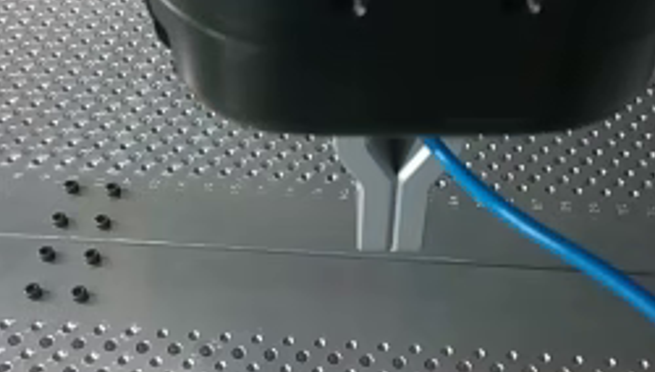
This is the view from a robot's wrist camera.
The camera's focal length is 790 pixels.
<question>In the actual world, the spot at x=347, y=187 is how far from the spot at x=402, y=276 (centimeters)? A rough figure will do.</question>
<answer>9 cm</answer>
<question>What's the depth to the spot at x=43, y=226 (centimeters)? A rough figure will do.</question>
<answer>56 cm</answer>
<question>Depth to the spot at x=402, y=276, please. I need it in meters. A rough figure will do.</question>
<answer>0.53 m</answer>
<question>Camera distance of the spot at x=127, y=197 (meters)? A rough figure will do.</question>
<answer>0.57 m</answer>
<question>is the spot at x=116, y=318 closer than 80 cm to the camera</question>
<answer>yes</answer>
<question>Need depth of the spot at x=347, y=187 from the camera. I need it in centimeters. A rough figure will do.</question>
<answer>58 cm</answer>
